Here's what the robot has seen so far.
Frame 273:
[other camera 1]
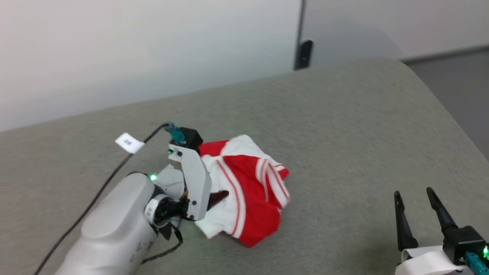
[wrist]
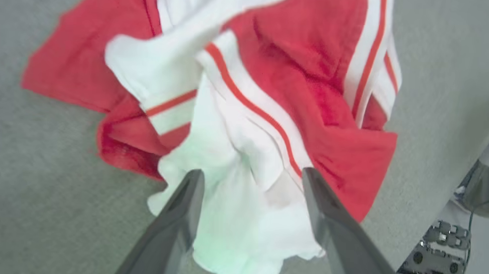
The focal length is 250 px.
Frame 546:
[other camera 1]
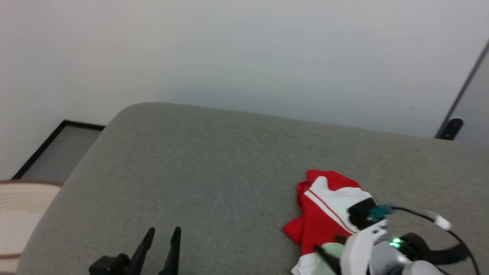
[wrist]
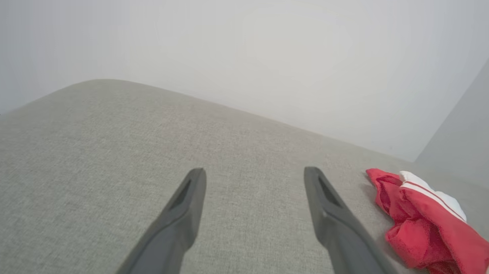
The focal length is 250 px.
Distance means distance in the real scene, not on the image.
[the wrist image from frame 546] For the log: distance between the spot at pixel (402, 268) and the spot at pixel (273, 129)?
28.2 centimeters
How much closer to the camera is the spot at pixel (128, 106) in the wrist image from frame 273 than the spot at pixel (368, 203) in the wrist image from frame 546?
17.3 centimeters
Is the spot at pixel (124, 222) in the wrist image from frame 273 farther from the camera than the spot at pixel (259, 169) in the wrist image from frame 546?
no
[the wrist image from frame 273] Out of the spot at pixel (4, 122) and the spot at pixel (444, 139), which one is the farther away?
the spot at pixel (444, 139)
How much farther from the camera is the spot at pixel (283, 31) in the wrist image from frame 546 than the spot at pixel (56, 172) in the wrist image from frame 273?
45.6 centimeters
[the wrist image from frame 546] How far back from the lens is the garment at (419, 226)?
25.5 centimeters
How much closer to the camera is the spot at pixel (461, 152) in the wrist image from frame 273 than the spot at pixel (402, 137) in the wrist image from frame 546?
47.0 centimeters
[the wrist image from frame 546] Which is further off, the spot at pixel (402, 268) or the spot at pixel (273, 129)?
the spot at pixel (273, 129)
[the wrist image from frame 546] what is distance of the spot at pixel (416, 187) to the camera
29.1 centimeters
